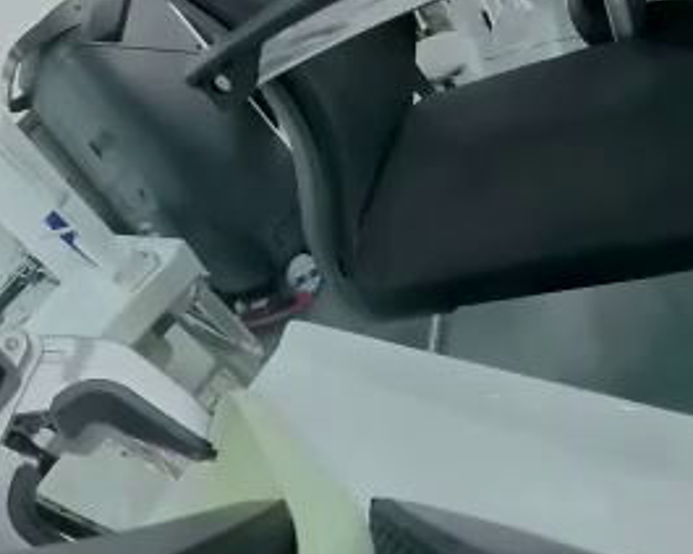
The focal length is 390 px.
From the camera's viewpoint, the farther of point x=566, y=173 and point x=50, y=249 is point x=50, y=249.
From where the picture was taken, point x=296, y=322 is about 28.5 centimeters away.
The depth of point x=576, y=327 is 67.7 centimeters.
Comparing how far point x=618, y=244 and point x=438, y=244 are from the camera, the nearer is point x=618, y=244.
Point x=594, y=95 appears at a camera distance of 38.9 centimeters.
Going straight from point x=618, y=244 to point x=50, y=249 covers 140.7 centimeters.
